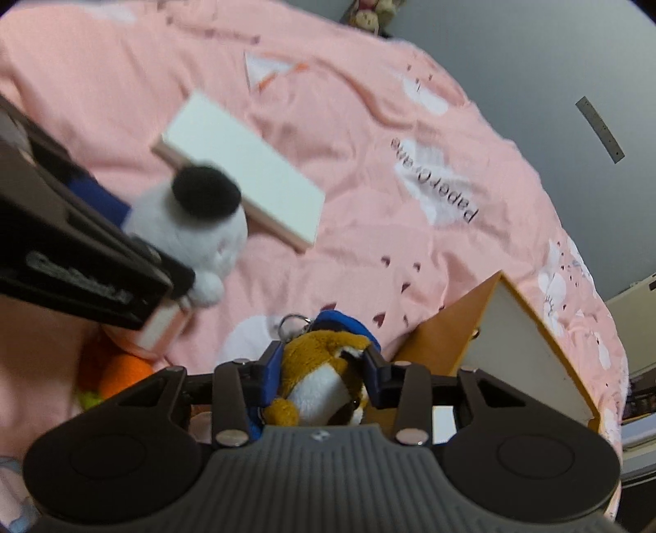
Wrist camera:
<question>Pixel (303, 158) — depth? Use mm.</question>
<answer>approximately 303 mm</answer>
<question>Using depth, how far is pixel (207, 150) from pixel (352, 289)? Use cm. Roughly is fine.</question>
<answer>approximately 17 cm</answer>
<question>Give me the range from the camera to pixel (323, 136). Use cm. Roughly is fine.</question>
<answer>approximately 31 cm</answer>
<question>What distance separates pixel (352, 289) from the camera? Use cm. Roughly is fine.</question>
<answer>approximately 27 cm</answer>
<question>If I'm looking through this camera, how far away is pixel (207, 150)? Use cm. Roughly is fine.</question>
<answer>approximately 22 cm</answer>
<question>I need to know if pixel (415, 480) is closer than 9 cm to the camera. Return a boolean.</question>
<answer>true</answer>
